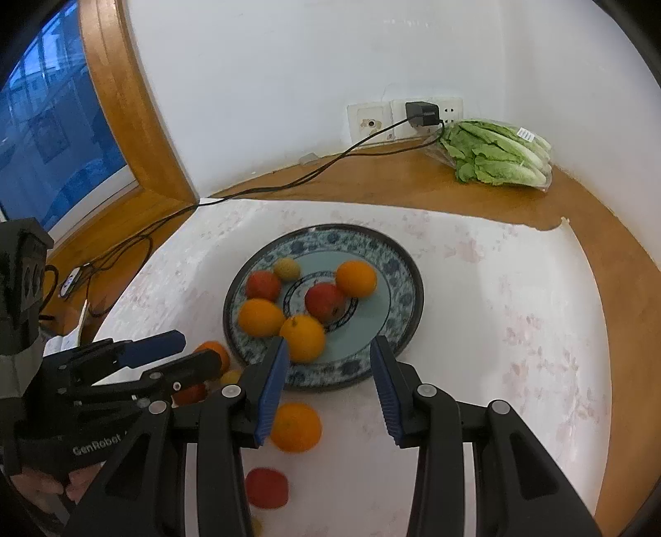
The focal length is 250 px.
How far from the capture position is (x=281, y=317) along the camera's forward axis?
200 millimetres

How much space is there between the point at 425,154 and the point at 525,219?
0.731ft

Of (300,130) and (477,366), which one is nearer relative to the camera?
(477,366)

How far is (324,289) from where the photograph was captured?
0.196 m

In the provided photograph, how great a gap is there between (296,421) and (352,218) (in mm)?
240

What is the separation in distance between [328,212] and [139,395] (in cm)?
29.3

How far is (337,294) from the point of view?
0.196 m

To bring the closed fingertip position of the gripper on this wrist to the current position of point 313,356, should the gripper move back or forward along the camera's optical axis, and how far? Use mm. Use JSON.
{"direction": "forward", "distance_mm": 46}

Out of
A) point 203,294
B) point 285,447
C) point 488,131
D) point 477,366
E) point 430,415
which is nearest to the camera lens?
point 430,415

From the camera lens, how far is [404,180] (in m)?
0.356

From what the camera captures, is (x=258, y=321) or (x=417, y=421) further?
(x=258, y=321)

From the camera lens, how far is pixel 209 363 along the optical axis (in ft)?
0.454

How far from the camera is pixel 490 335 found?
0.174 meters

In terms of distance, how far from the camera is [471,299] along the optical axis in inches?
7.83

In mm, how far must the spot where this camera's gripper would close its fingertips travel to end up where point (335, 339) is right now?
69

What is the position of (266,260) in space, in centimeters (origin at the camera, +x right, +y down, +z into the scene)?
(-6.7, -1.8, 26.0)

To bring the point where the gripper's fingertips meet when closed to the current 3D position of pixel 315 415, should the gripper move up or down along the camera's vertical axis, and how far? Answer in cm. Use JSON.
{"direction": "down", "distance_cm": 5.1}

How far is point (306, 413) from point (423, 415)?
0.095 metres

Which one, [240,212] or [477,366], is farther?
[240,212]

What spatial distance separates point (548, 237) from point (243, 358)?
364 mm

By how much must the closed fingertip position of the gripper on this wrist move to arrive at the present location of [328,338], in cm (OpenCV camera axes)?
(-0.3, 1.2, 7.1)

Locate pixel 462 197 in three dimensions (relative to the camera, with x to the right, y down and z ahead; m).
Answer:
(0.182, -0.111, 0.308)

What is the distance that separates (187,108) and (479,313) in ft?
1.691

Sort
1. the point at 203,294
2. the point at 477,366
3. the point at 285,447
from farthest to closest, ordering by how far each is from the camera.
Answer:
1. the point at 203,294
2. the point at 477,366
3. the point at 285,447

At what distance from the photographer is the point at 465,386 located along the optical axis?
15.4cm

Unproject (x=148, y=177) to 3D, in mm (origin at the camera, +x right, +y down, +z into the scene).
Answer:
(-350, -192, 367)

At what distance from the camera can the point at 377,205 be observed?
0.324 meters
